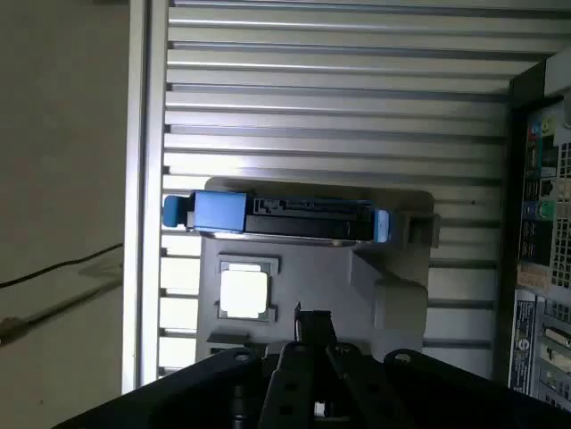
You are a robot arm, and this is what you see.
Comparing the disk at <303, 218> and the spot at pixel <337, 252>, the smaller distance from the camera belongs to the disk at <303, 218>.
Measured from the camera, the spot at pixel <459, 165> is 33.2 centimetres away.
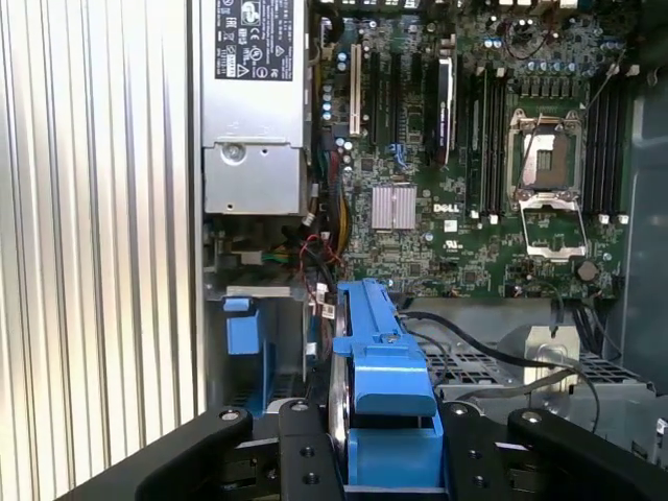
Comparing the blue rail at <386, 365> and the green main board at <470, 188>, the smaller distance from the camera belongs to the blue rail.
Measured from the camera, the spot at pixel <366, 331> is 12.8 centimetres away.
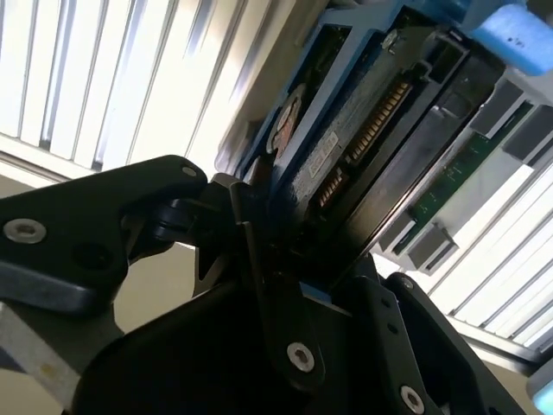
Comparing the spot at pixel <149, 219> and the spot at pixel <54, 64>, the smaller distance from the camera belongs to the spot at pixel <149, 219>.
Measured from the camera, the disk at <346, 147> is 10.5 centimetres away.
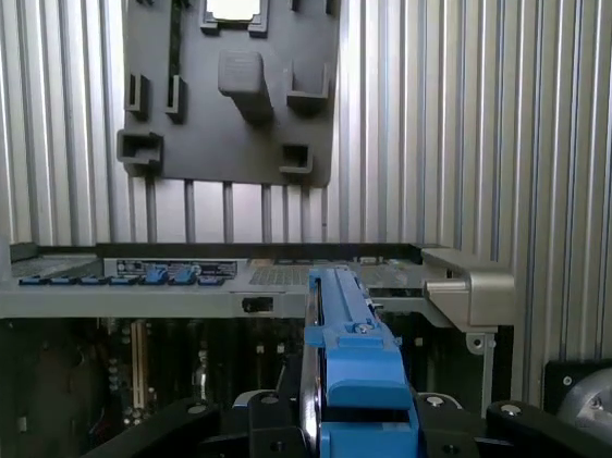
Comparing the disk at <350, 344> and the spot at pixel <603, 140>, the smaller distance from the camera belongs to the disk at <350, 344>.
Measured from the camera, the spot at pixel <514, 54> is 44.1 centimetres away.
